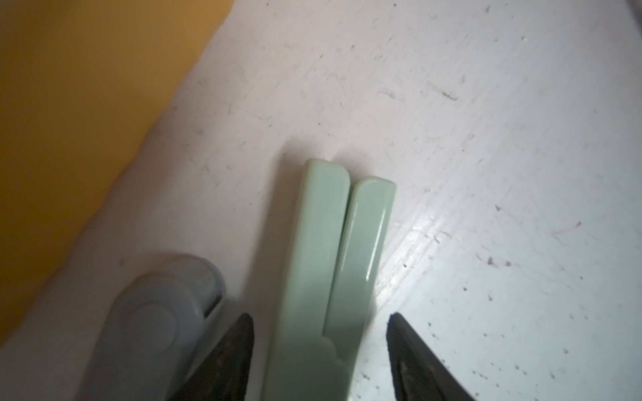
- Poking the grey pliers at (155,322) so it drifts away from the mint pliers at (330,270): right or left side, as the camera sees it?
- Right
- To find the grey pliers at (155,322) in a copy of this photo flipped top-to-bottom, should you look on the right or left?
- Left
